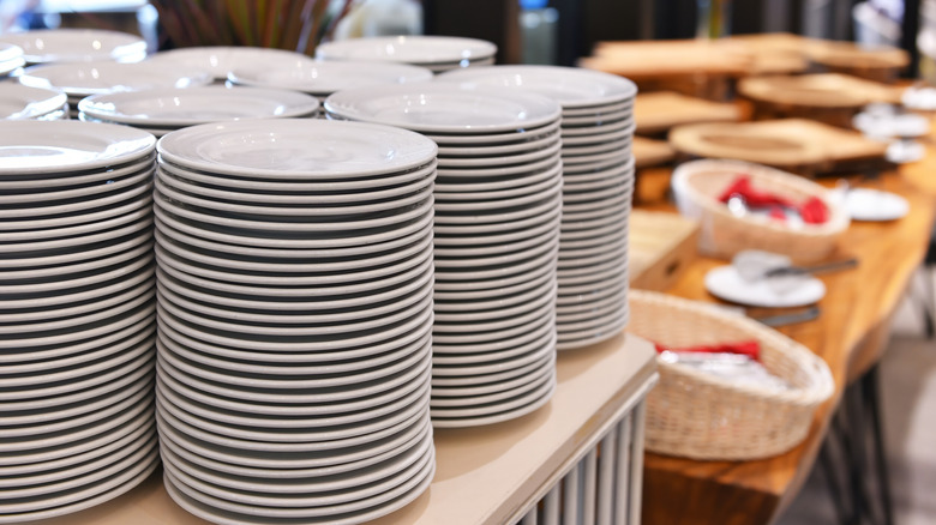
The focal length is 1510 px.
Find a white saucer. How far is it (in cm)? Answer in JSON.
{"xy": [761, 290], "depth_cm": 264.3}
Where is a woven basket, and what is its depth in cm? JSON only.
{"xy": [717, 400], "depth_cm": 199.5}
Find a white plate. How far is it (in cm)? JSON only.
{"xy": [294, 194], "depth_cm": 132.2}
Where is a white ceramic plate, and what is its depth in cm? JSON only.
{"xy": [298, 150], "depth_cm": 143.2}
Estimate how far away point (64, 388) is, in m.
1.367
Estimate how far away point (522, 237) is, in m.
1.545
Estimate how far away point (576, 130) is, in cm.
169.1
